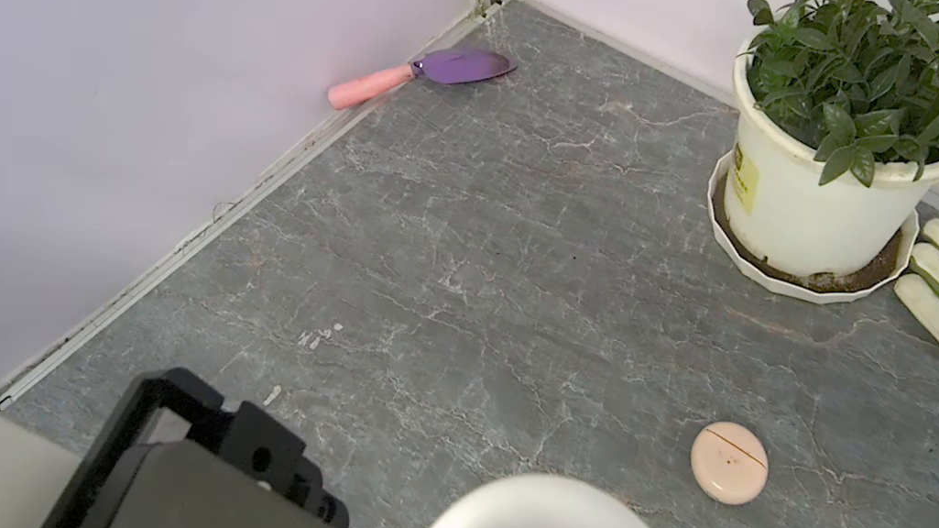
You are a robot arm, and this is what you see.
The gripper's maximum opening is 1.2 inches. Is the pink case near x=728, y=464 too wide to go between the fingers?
yep
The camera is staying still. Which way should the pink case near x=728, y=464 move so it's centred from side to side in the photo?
left
